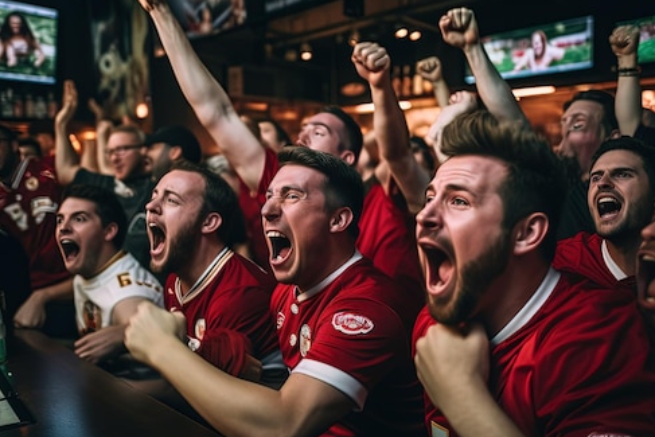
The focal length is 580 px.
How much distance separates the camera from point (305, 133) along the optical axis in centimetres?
278

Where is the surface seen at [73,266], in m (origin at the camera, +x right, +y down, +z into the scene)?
(-1.09, 0.21, 2.48)

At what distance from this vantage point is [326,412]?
1331 mm

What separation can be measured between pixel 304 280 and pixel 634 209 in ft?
3.46

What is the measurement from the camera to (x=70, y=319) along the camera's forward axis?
3.00 meters

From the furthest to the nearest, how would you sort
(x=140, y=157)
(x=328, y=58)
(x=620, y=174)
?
1. (x=328, y=58)
2. (x=140, y=157)
3. (x=620, y=174)

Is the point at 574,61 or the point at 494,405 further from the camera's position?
the point at 574,61

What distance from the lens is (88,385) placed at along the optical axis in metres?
1.79

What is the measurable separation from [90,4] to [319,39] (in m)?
3.02

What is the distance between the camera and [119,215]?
261cm

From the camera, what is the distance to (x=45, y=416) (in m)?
1.53

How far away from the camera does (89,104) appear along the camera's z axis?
6344 mm

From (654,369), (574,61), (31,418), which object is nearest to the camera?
(654,369)

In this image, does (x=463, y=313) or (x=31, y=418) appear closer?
(x=463, y=313)

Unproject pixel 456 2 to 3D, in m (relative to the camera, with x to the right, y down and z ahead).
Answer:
(1.35, -2.27, 6.05)

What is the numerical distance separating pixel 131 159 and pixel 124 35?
2.90 meters

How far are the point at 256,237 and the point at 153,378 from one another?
102 cm

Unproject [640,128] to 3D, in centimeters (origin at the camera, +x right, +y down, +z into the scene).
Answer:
(136, -39, 250)

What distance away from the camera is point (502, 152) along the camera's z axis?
1202 millimetres

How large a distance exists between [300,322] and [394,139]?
2.32 feet

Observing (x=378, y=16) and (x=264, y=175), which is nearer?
(x=264, y=175)

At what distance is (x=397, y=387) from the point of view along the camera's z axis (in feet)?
5.15

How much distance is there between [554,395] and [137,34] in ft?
18.2
